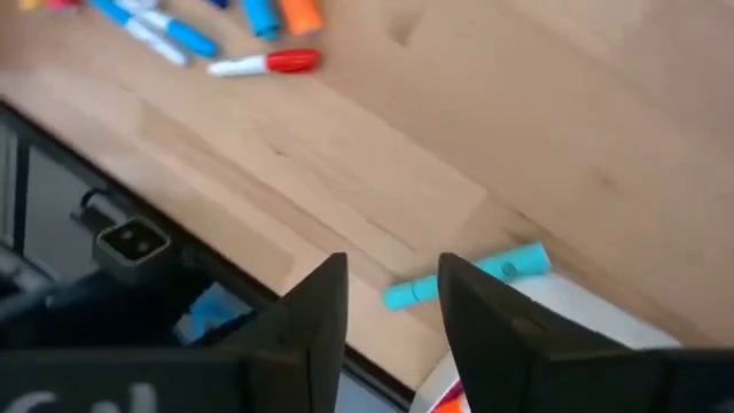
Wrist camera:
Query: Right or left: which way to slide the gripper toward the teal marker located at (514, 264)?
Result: Right.
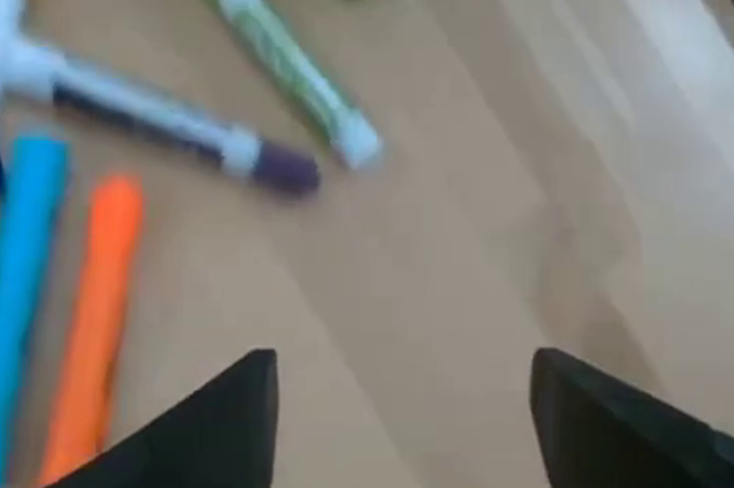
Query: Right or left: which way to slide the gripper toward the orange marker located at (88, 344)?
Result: Left.
